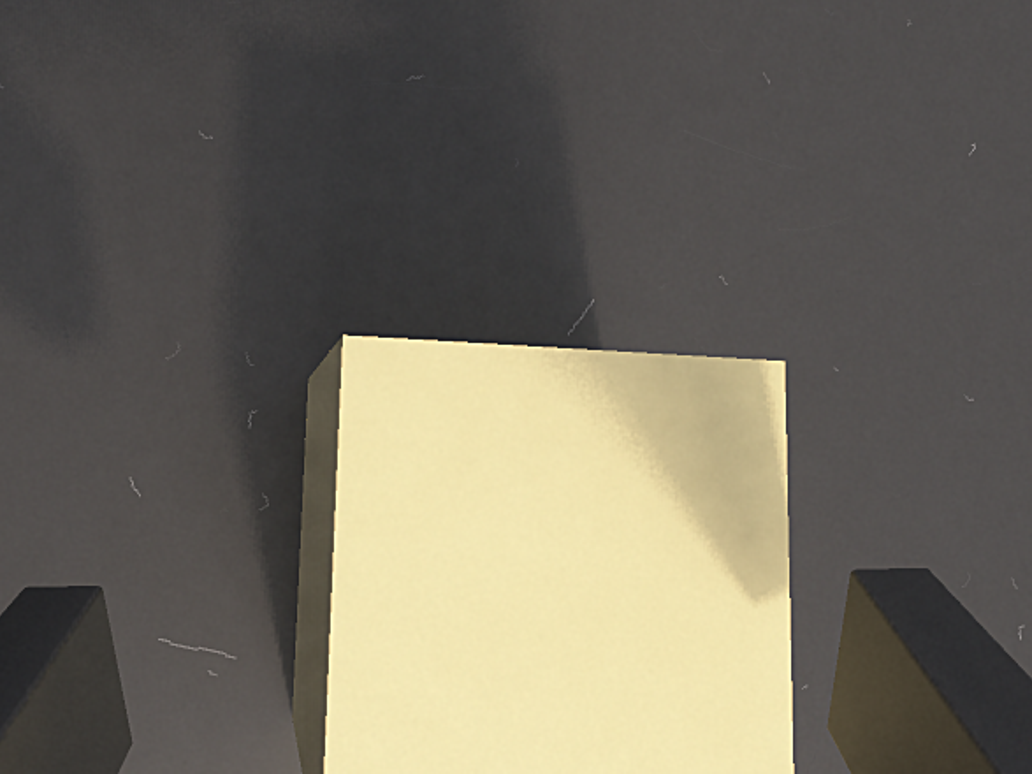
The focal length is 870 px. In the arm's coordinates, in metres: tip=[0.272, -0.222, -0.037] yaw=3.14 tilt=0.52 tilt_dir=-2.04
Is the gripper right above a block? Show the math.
Block: at (542, 563)
Spot straight below the gripper: (465, 649)
Error right in the image ≈ 0.010 m
Error up in the image ≈ 0.009 m
Image right, in the arm's axes = (cos(yaw), sin(yaw)) = (cos(3.14), sin(3.14)) = (-1.000, 0.002)
Image up, in the arm's axes = (-sin(yaw), cos(yaw)) = (-0.002, -1.000)
Move = error right · image right + error up · image up = 0.010 · (-1.000, 0.002) + 0.009 · (-0.002, -1.000) = (-0.010, -0.009) m
Target = tip + move = (0.272, -0.222) + (-0.010, -0.009) = (0.262, -0.231) m
Length of the move = √((-0.010)² + (-0.009)²) = 0.013 m
Lined up (within 0.02 m)? 0.013 < 0.02, so yes
